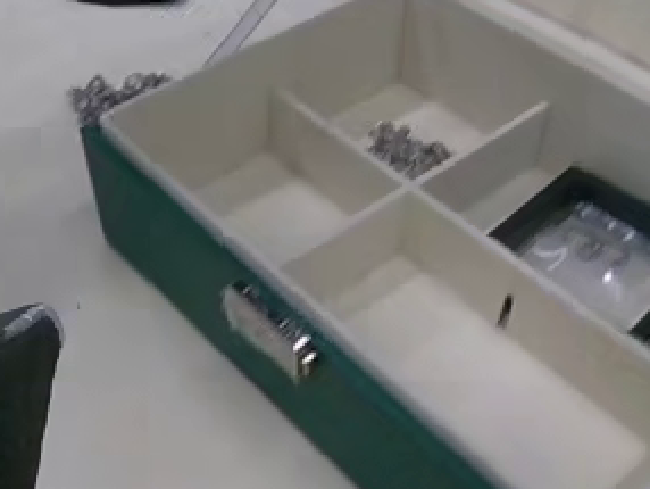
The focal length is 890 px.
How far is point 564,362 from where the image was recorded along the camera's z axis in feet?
0.976

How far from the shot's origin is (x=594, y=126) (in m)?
0.342

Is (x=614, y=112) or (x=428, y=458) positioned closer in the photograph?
(x=428, y=458)

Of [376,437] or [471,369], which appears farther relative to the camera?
[471,369]

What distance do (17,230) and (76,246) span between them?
0.090 feet

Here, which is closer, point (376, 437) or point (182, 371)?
point (376, 437)

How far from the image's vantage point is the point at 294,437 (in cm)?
29.0

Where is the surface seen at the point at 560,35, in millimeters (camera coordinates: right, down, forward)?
(92, -82, 354)

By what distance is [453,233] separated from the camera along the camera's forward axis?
315 mm

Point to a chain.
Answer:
(407, 146)

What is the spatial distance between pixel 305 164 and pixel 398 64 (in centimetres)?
7.3

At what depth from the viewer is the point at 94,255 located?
13.64 inches

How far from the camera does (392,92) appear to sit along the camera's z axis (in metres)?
0.406

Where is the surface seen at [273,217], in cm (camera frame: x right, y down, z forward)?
(-2.1, -1.0, 35.6)

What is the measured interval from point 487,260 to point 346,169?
0.071m

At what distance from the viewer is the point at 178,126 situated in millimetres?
339

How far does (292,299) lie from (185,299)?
0.072 m

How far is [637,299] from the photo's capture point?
318 millimetres
